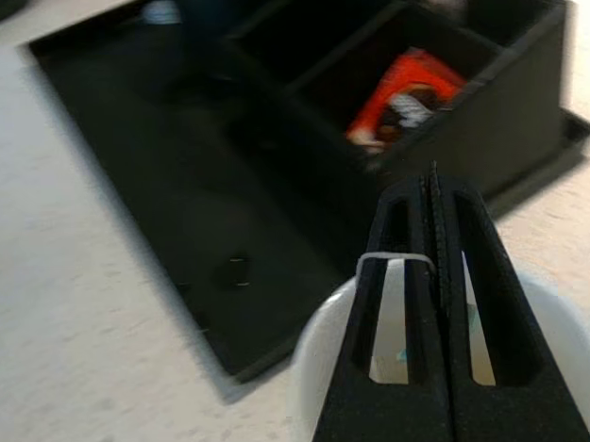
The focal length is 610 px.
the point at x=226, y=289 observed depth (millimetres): 327
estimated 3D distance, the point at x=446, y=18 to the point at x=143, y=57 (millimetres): 286
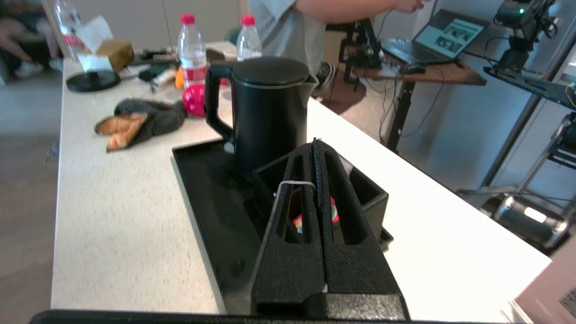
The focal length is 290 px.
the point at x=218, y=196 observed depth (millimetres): 491
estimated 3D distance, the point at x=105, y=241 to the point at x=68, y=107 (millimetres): 534
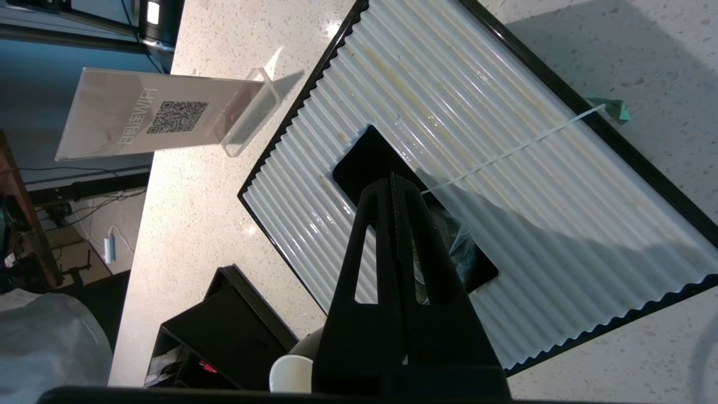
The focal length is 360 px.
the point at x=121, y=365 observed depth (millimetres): 733
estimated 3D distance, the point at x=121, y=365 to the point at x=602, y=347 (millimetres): 852
